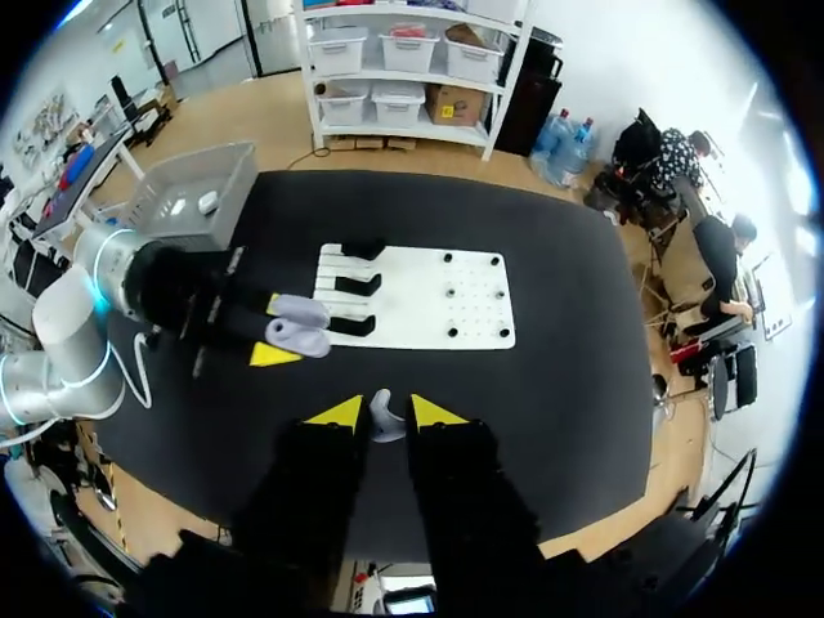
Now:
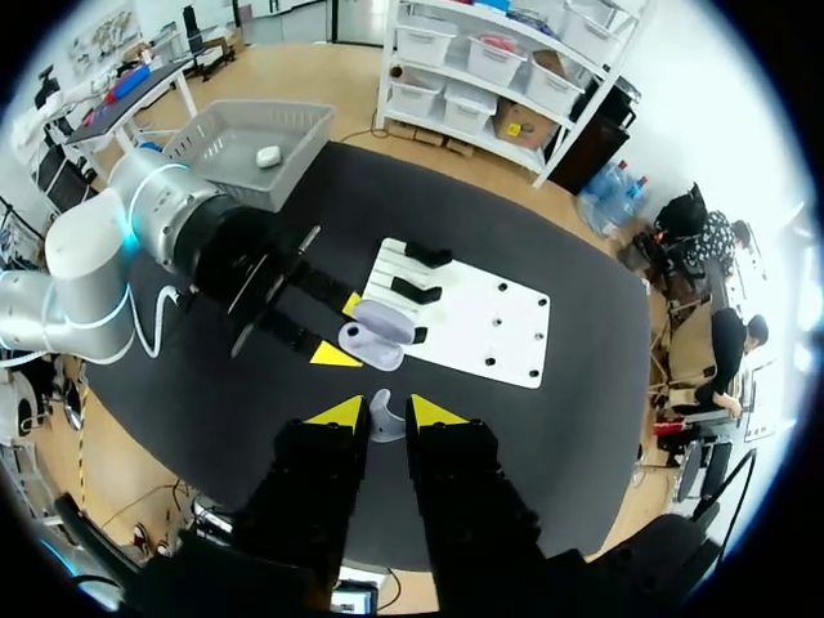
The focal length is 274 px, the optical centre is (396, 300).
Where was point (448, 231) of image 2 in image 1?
[382, 221]
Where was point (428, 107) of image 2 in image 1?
[359, 114]
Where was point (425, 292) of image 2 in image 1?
[369, 284]
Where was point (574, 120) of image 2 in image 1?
[503, 84]
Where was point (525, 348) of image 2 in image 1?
[488, 310]
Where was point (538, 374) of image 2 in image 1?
[510, 332]
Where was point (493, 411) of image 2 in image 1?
[471, 381]
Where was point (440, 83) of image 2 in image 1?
[365, 87]
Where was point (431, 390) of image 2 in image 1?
[400, 375]
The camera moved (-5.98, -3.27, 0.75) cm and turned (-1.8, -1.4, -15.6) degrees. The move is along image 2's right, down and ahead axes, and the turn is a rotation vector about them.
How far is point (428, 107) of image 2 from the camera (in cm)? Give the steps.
Same point in image 1: (359, 114)
Lens distortion: too large to triangulate
Estimated depth ≈ 134.3 cm
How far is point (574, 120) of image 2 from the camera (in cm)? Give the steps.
Same point in image 1: (503, 84)
Lens distortion: too large to triangulate
Estimated depth ≈ 105.1 cm
